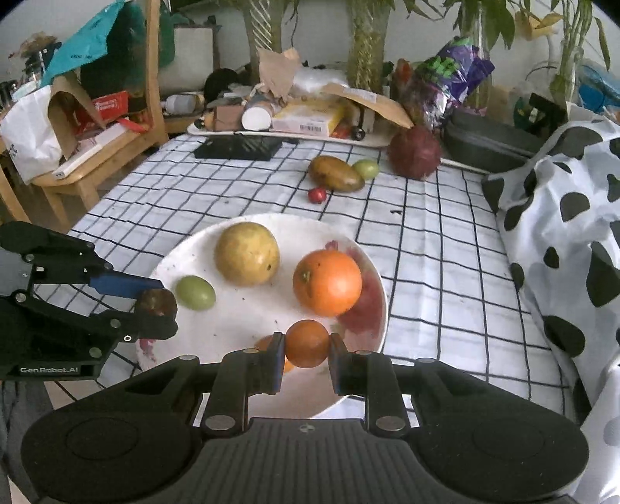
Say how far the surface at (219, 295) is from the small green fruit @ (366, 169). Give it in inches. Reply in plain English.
Measured in 3D, the distance from the surface at (219, 295) to the small green fruit @ (366, 169) is 10 inches.
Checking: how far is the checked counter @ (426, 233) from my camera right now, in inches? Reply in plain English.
The estimated depth of the checked counter @ (426, 233) from the camera is 12 inches.
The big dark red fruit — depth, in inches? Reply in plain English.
The camera depth at the big dark red fruit is 13 inches.
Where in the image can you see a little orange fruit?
(307, 343)
